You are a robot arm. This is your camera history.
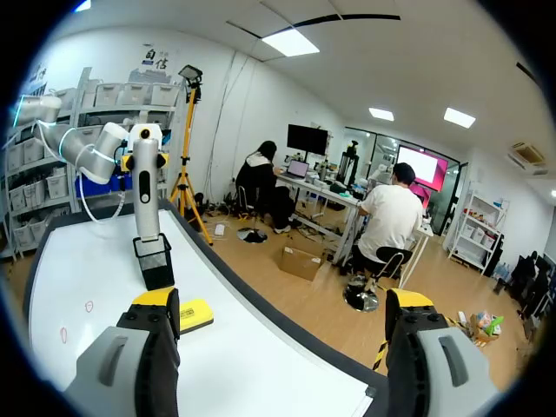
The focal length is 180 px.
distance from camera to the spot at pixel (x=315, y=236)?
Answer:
8 feet
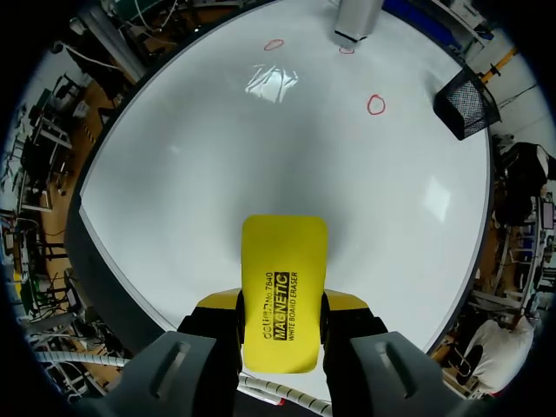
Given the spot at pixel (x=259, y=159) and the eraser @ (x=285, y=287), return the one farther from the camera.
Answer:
The spot at pixel (x=259, y=159)
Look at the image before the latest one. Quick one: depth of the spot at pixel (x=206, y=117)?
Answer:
7 feet
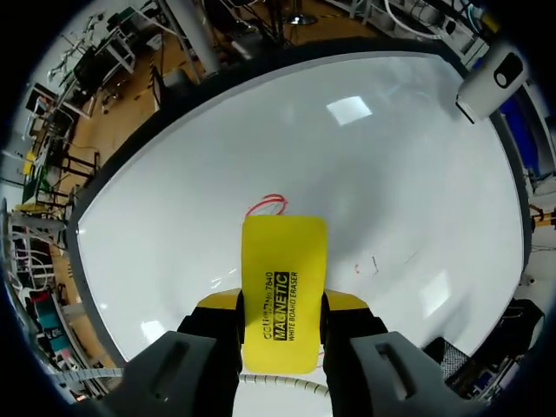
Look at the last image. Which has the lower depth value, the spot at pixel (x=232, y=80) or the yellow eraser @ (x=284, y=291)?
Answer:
The yellow eraser @ (x=284, y=291)
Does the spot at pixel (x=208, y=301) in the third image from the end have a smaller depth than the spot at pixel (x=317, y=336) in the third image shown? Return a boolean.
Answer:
False
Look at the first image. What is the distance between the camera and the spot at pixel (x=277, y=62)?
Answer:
8 feet
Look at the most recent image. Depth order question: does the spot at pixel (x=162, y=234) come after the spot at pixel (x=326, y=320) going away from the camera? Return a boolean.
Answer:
True
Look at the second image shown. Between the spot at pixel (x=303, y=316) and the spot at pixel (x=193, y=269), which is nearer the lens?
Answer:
The spot at pixel (x=303, y=316)
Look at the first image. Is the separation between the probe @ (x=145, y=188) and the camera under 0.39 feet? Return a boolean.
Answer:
False
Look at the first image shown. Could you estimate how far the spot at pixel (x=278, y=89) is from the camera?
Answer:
10 feet
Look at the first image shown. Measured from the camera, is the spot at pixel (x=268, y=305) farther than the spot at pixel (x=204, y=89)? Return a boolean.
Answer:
False
